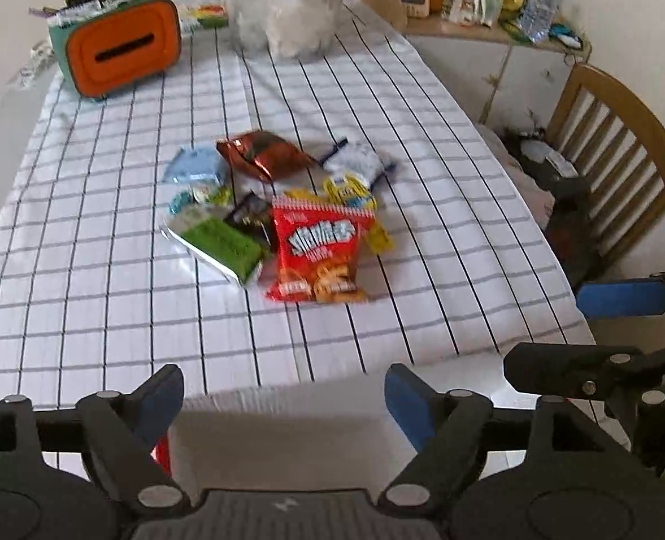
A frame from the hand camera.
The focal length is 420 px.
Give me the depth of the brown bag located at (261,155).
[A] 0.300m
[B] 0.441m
B
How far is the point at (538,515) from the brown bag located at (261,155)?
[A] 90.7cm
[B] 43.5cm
B
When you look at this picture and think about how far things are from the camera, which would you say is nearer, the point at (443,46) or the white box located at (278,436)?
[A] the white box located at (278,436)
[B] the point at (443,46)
A
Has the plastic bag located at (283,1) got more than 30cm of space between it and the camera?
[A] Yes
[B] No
A
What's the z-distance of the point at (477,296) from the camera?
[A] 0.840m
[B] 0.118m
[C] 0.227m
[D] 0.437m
D
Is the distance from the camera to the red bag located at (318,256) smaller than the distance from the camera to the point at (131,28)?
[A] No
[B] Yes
B
